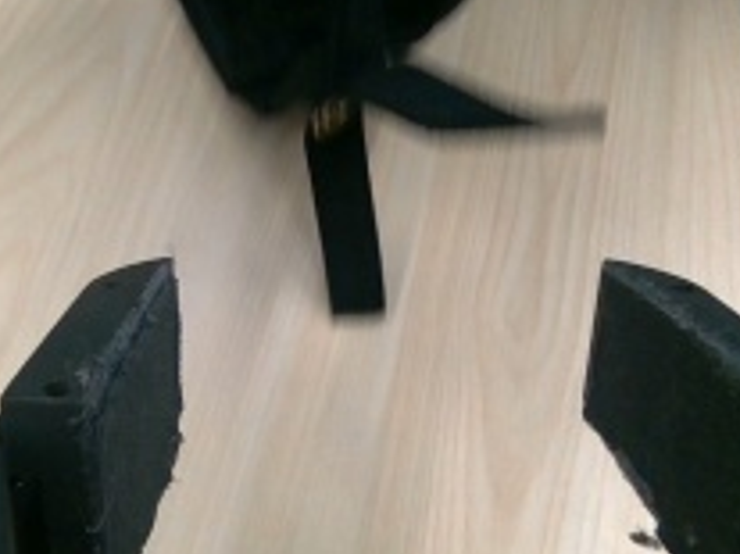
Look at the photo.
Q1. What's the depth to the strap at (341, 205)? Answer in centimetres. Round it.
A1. 23 centimetres

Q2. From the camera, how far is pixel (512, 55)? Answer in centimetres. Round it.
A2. 30 centimetres

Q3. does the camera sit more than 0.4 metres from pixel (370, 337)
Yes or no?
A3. no

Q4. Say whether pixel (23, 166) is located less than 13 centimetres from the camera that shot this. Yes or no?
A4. no

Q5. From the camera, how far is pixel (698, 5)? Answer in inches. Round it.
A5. 12 inches

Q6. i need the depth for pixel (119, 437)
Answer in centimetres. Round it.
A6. 8 centimetres

